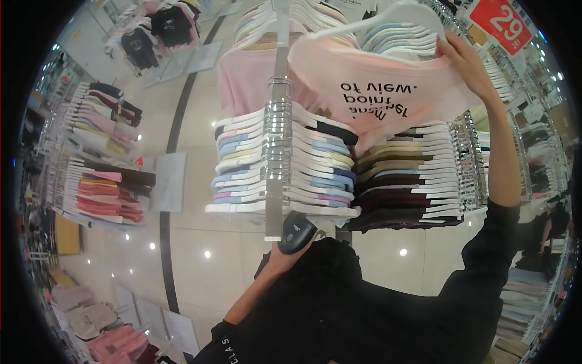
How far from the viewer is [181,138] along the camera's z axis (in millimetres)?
1595

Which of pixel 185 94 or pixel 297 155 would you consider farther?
pixel 185 94

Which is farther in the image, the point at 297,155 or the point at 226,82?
the point at 226,82

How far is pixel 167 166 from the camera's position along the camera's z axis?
1.513 m

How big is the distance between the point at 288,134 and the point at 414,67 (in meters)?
0.275

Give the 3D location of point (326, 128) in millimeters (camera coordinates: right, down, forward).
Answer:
(74, -170, 494)

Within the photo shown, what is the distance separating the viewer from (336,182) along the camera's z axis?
491mm

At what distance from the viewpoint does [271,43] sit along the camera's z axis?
376 millimetres

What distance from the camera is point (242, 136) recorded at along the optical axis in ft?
1.521

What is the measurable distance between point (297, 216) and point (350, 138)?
0.316 m

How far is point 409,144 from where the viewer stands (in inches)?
18.42

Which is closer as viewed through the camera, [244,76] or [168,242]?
[244,76]

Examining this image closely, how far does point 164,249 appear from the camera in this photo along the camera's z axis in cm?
139.3

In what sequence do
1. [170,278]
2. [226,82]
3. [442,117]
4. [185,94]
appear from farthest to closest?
[185,94]
[170,278]
[226,82]
[442,117]

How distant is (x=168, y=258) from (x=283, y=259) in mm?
1643

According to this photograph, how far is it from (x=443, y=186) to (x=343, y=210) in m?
0.295

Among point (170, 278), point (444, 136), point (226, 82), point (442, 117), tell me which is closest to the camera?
point (442, 117)

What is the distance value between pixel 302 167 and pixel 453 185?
41.4 centimetres

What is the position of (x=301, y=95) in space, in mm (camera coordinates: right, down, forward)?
(5, -326, 583)

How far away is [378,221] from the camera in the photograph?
1.710 ft

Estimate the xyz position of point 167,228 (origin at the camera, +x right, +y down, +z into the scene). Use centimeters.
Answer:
(-130.3, 37.1, 148.5)

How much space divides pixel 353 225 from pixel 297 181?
30.0 cm

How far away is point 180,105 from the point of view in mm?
1731
